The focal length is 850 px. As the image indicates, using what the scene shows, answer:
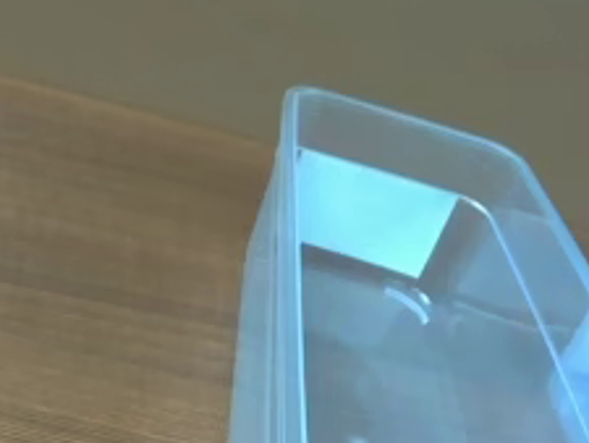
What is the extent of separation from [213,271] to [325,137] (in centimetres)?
9.4

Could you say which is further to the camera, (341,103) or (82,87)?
(82,87)

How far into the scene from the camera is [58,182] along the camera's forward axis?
1.610 feet

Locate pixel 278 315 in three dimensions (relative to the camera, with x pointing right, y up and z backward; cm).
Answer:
(-0.6, -3.0, -27.2)

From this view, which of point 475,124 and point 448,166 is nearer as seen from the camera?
point 448,166

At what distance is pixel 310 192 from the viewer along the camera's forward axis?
48.5 cm

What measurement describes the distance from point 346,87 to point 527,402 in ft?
0.857

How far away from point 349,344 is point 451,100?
0.834 ft

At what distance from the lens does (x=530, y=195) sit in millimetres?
459

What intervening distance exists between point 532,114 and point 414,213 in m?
0.202

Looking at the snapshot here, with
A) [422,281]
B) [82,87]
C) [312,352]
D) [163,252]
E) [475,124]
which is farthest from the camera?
[475,124]

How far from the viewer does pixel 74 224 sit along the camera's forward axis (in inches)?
18.01

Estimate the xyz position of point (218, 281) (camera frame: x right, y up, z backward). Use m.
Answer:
(-0.042, -0.032, -0.459)

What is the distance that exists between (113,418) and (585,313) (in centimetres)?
21.7

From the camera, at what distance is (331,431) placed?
0.388 metres

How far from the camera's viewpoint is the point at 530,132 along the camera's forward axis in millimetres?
658

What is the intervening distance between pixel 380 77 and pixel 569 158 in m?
0.156

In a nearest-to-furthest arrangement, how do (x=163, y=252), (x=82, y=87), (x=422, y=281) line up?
(x=163, y=252) < (x=422, y=281) < (x=82, y=87)

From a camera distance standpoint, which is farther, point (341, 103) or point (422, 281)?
point (422, 281)

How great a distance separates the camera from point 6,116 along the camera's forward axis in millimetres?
537

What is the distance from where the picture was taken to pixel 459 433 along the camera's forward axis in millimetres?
422

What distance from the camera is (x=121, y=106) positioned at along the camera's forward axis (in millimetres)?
613

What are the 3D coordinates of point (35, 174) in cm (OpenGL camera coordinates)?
(-15.4, 2.8, -48.7)
